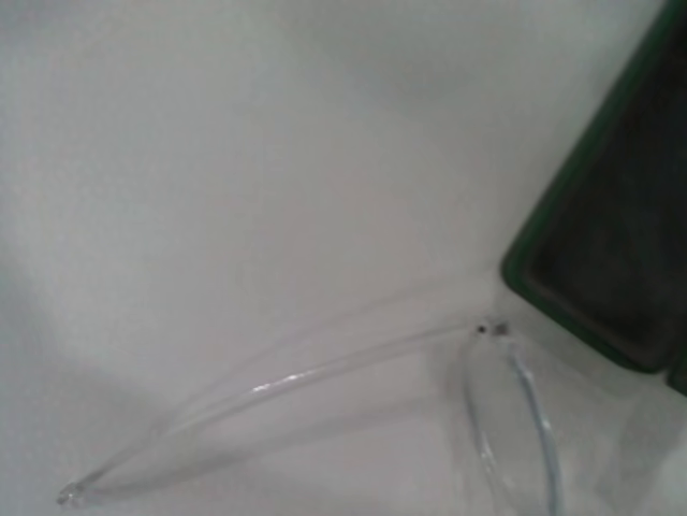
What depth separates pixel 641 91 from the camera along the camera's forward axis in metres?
0.243

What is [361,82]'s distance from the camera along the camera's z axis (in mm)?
240

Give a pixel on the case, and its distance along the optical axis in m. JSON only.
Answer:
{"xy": [600, 248], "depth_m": 0.238}

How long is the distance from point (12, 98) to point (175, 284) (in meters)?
0.082

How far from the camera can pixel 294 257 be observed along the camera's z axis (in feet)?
0.759

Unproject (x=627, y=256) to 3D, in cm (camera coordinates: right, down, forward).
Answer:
(10.1, -0.1, 23.9)

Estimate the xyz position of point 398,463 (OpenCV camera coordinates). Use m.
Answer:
(0.017, 0.074, 0.235)

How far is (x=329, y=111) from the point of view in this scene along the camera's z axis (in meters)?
0.237

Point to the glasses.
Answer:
(269,387)

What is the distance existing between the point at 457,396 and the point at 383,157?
9.2cm

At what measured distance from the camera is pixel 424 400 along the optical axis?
23.8cm

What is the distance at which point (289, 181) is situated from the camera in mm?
233

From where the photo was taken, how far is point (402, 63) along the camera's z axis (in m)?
0.243

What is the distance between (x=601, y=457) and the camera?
9.76 inches

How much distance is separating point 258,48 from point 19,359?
13.3cm
